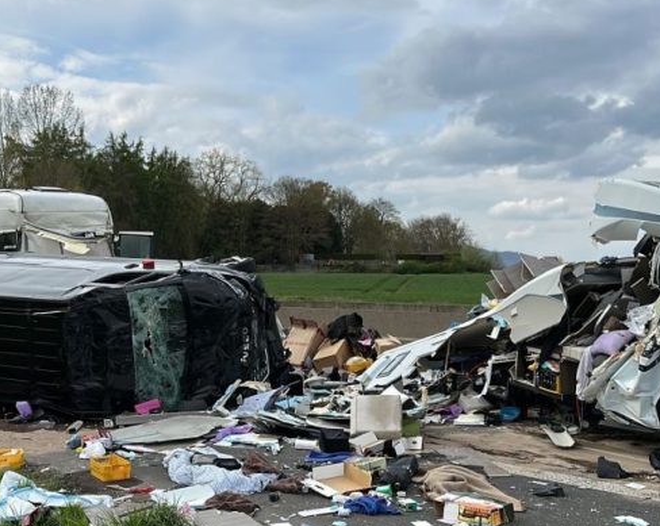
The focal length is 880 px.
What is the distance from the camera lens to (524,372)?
10214 millimetres

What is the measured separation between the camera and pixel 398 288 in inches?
1736

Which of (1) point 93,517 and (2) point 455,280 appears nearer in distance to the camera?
(1) point 93,517

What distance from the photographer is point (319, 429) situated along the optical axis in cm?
861

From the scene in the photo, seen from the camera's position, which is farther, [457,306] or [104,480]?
[457,306]

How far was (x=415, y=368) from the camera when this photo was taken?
11373 millimetres

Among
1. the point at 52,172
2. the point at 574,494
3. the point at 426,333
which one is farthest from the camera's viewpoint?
the point at 52,172

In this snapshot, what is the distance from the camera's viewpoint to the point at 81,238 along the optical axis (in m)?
15.9

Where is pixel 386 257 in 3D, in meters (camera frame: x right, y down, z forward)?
(4.47, -0.43, 70.48)

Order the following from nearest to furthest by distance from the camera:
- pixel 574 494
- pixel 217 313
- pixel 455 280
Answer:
1. pixel 574 494
2. pixel 217 313
3. pixel 455 280

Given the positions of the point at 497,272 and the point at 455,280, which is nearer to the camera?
the point at 497,272

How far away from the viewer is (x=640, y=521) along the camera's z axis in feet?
19.2

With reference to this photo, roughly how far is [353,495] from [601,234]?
179 inches

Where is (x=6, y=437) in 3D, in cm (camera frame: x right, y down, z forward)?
(-326, 176, 866)

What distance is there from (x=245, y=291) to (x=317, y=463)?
13.6 ft

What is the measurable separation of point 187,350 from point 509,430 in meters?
3.86

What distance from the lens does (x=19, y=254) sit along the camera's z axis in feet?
39.8

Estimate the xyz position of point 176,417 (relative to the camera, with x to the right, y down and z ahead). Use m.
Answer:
(-1.65, 1.66, 9.36)

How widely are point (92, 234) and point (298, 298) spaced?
12268 millimetres

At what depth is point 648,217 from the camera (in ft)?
28.3

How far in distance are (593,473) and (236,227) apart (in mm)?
59163

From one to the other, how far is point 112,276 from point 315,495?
4.79 meters

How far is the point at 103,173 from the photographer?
47584mm
